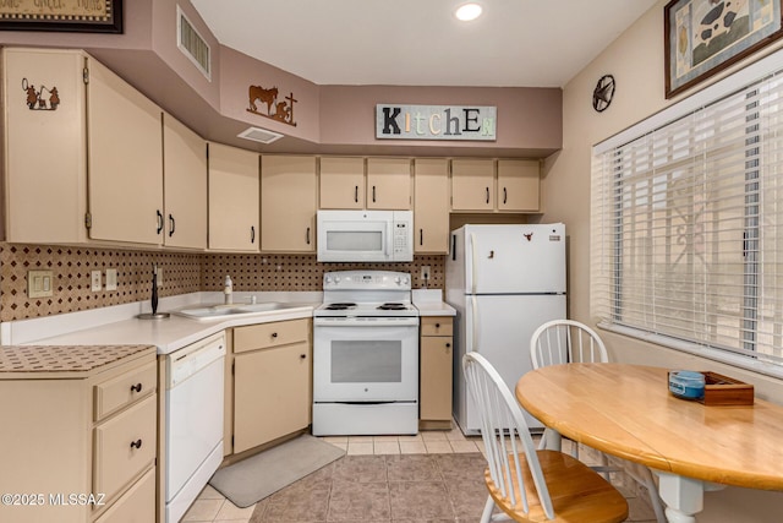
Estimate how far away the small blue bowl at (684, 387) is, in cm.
130.8
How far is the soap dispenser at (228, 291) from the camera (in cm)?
290.2
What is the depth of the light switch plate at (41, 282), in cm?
166.4
